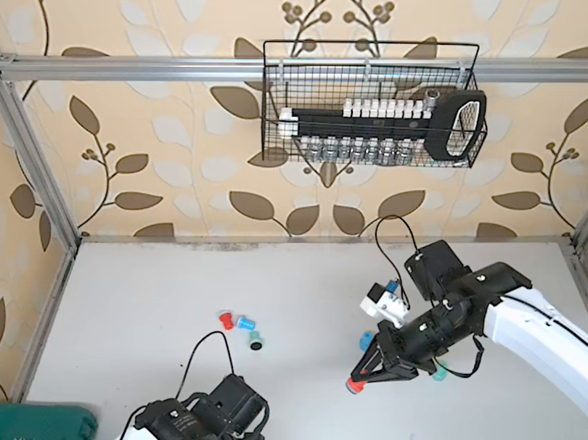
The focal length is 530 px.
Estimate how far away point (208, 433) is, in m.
0.578
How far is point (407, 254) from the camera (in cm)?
122.5
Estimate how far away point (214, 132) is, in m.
1.039
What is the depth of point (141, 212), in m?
1.206
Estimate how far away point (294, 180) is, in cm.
113.8
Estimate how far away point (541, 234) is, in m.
1.262
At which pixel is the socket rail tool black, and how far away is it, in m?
(447, 123), 0.846 m
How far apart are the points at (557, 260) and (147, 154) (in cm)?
92.3
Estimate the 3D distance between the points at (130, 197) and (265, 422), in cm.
70.0
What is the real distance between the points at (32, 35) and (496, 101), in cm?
82.4
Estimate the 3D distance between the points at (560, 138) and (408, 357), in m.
0.637
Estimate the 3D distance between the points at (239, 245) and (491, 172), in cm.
56.8
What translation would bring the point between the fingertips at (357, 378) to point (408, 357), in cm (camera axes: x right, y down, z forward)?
6.1, -4.1, -7.1
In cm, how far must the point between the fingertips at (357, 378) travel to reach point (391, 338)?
10.8
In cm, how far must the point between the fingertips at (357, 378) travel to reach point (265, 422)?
18.8
